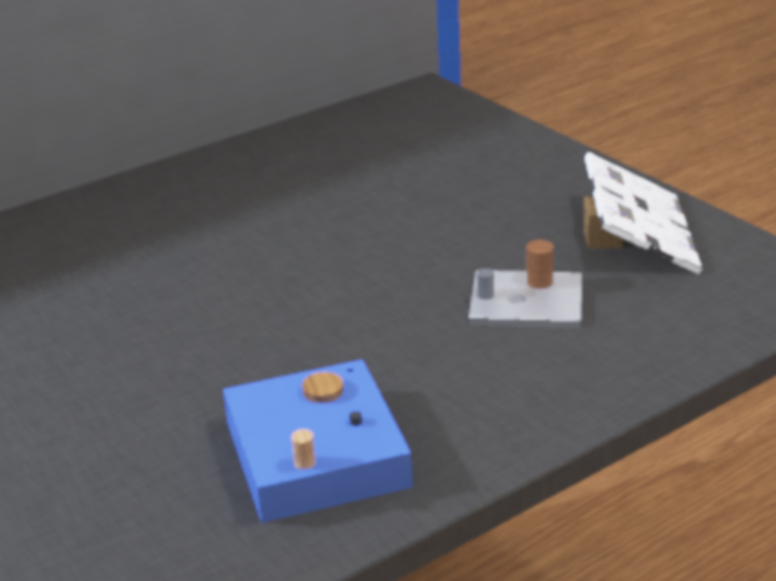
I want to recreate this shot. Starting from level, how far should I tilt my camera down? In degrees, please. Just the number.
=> 31
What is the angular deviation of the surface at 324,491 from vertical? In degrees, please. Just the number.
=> 0
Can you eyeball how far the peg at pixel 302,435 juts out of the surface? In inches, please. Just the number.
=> 1
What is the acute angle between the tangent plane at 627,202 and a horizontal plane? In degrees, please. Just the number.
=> 30
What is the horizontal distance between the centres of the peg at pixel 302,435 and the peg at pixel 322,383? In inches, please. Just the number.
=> 4
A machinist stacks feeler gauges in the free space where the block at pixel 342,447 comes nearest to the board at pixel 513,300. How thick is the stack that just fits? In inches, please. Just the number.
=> 6
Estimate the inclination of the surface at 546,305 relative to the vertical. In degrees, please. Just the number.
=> 90
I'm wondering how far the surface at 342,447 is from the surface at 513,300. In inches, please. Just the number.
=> 12
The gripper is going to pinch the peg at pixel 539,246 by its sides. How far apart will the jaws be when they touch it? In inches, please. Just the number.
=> 1
